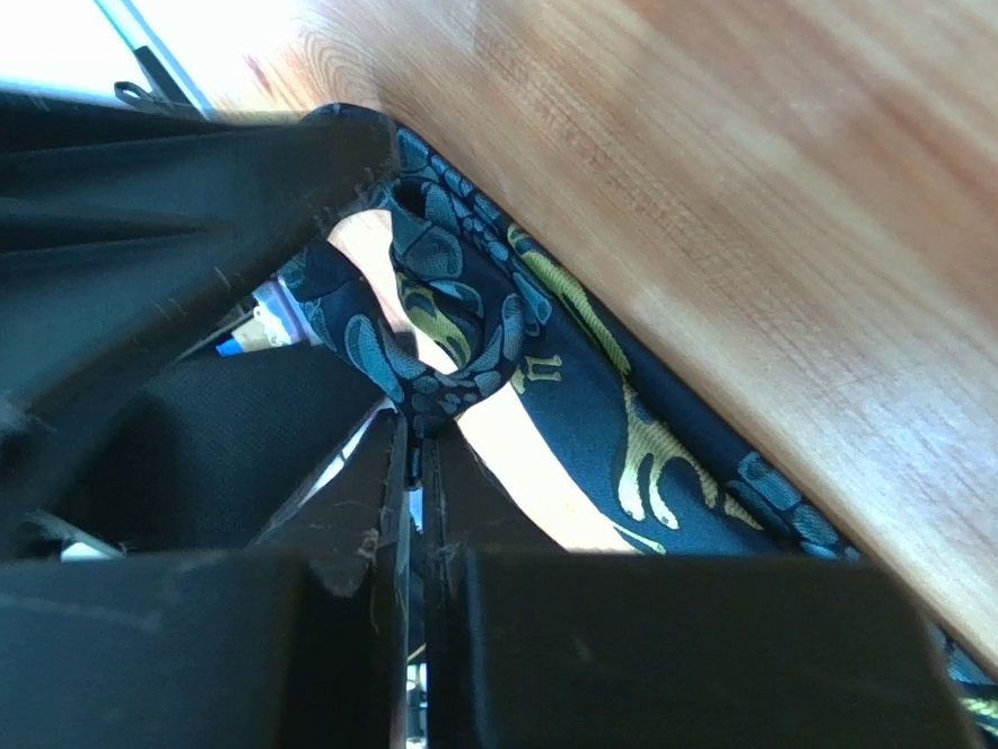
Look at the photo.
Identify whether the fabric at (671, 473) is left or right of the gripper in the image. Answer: Right.
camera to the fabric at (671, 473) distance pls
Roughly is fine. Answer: 5 inches.
